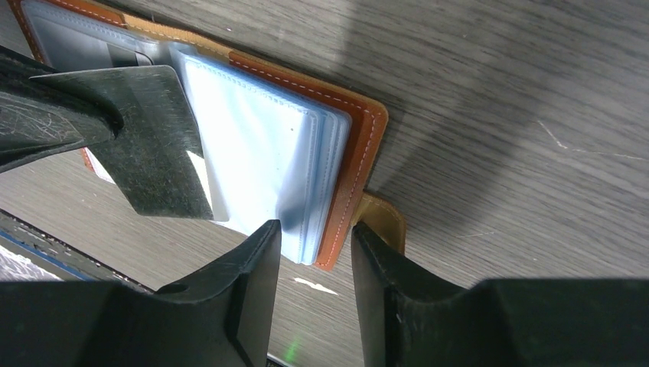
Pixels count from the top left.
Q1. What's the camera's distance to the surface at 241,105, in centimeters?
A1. approx. 11.5 centimeters

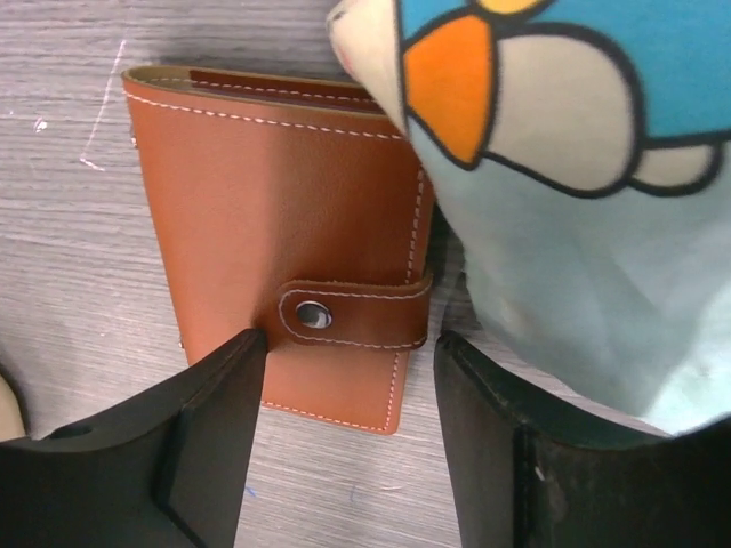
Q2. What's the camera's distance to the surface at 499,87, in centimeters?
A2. approx. 6.5 centimeters

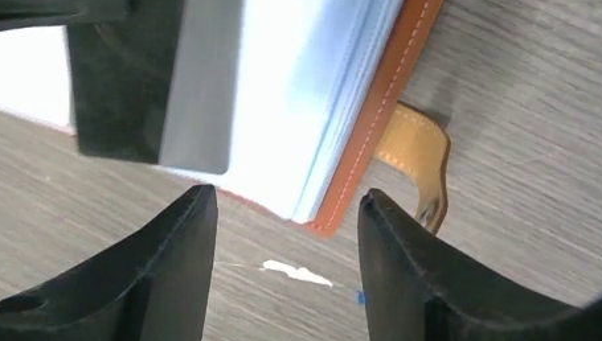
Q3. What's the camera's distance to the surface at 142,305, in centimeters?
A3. approx. 8.3 centimeters

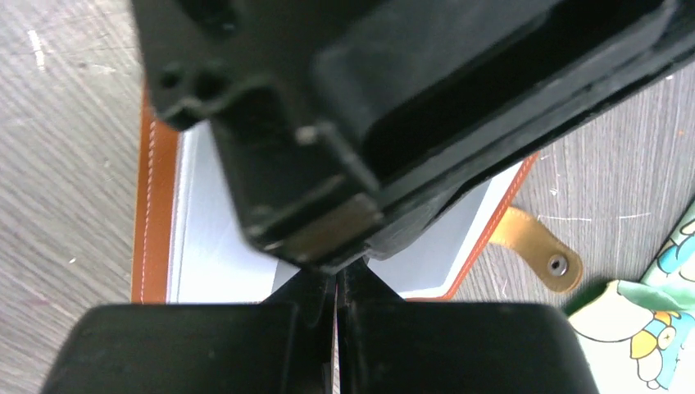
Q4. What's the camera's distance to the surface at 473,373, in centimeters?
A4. approx. 3.0 centimeters

